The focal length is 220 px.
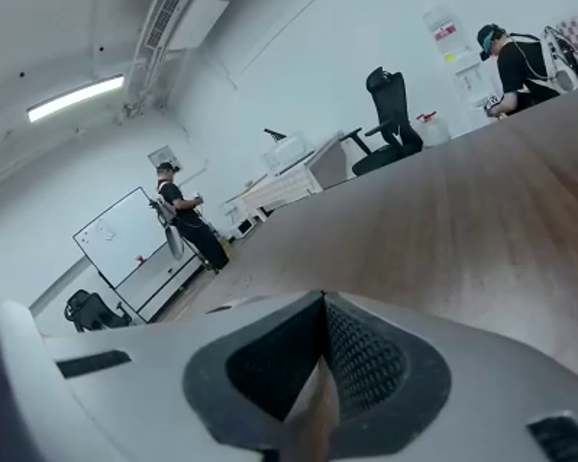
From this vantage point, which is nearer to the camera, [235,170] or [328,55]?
[328,55]

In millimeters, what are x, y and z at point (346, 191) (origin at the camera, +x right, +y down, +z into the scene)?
(178, -119, 653)

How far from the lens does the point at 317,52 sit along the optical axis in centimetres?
183.3

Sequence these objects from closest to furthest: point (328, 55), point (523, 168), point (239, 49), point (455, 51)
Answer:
point (523, 168), point (455, 51), point (328, 55), point (239, 49)

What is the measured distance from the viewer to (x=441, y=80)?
1.381 meters

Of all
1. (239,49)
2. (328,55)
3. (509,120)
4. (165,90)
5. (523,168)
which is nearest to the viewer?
(523,168)

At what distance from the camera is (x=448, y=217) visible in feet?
0.966

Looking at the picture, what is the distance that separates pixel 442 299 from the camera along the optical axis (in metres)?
0.219

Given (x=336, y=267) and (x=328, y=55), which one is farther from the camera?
(x=328, y=55)

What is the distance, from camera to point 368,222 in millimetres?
446

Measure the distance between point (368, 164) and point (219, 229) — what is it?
3299 mm

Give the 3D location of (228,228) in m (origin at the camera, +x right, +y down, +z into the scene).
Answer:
(-1.196, -0.041, 4.346)

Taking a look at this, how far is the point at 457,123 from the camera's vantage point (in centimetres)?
154.3

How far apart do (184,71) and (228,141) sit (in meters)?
1.445

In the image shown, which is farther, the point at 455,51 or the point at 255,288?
the point at 455,51

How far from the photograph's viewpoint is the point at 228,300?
595 mm

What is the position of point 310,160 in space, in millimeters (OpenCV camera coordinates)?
(180, -613, 1820)

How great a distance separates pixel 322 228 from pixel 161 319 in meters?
3.634

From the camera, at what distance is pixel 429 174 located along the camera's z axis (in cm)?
41.4

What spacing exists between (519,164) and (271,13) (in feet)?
9.380

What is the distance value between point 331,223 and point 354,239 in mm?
131

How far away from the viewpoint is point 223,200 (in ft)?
14.342

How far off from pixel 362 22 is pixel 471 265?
2369 mm
